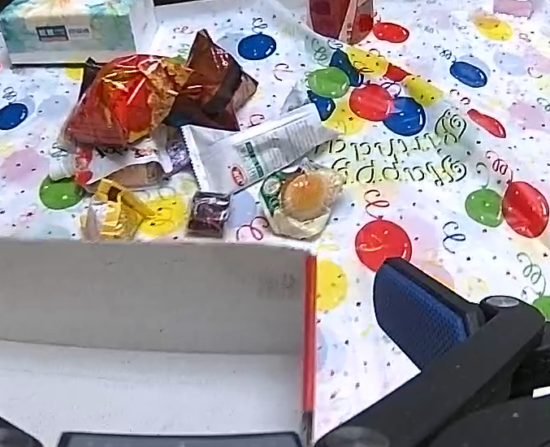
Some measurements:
Question: Is the surface at <364, 239> less than 36 cm out from the lens?
Answer: No

Question: The surface at <361, 389> is less than 100 cm from camera, true?
Answer: Yes

Question: What's the depth to the surface at <492, 8> in centimetres?
Answer: Roughly 68.8 cm

Question: Depth estimate for the surface at <388, 162>, please. I need it in centimetres.
Answer: Roughly 52.2 cm

